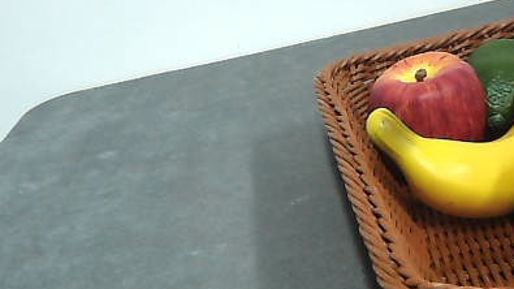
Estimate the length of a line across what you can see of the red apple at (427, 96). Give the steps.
Real size ~ 6.5 cm
Edges: (370, 96), (484, 96)
Apparent size = 484 - 370 = 114 px
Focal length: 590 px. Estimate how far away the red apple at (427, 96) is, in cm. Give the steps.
Distance = focal length * real size / apparent size = 590 * 6.5 / 114 = 33.6 cm
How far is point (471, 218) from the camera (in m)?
0.31
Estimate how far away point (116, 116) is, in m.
0.63
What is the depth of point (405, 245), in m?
0.25
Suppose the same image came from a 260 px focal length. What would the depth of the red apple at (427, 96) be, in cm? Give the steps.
Distance = focal length * real size / apparent size = 260 * 6.5 / 114 = 14.8 cm
